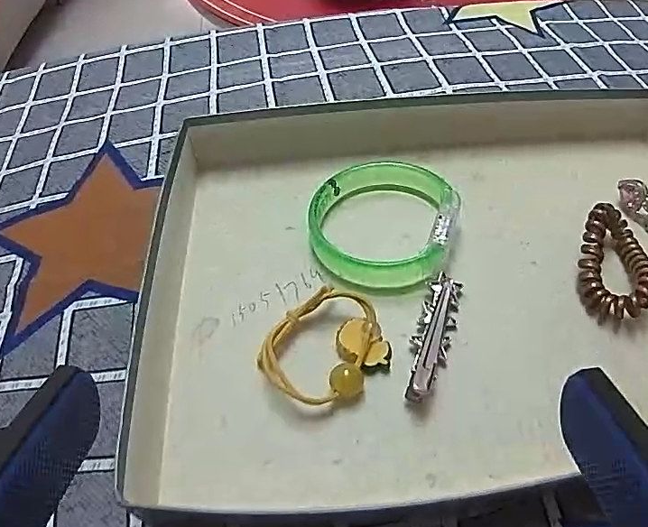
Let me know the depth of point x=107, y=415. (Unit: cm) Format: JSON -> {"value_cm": 22}
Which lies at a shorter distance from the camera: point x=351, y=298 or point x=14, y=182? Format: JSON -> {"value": "point x=351, y=298"}
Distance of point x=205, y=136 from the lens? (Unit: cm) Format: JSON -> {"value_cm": 30}
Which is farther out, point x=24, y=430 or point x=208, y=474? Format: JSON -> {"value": "point x=208, y=474"}
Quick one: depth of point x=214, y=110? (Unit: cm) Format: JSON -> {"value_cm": 35}
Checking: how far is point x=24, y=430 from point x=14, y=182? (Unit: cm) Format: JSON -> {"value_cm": 30}
